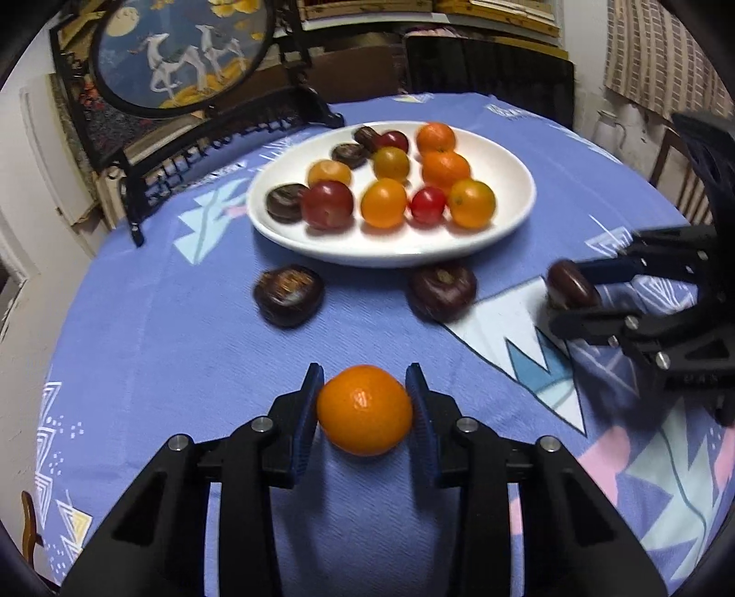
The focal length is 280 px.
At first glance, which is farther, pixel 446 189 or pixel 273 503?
pixel 446 189

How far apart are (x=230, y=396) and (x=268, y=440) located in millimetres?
88

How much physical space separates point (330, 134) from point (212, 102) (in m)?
0.216

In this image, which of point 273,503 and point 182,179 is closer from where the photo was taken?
point 273,503

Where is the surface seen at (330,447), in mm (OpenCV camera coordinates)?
(-16, 69, 122)

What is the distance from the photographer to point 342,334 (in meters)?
0.163

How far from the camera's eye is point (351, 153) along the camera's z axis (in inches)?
10.41

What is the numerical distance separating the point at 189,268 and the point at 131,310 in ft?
0.249

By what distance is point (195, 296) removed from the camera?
0.657 ft

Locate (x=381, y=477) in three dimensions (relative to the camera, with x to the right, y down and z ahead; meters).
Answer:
(0.008, 0.079, 0.110)

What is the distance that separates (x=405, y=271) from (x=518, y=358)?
9.1 centimetres

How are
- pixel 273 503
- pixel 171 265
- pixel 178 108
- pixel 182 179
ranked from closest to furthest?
1. pixel 273 503
2. pixel 171 265
3. pixel 178 108
4. pixel 182 179

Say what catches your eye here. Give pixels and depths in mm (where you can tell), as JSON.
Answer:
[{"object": "white plate", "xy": [506, 216]}, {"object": "orange tangerine", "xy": [364, 410], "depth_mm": 89}]

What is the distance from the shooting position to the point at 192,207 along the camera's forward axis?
30.5 centimetres

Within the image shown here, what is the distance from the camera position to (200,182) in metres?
0.364

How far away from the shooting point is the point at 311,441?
0.088m

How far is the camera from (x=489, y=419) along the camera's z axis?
11.9 cm

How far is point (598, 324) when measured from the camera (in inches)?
4.00
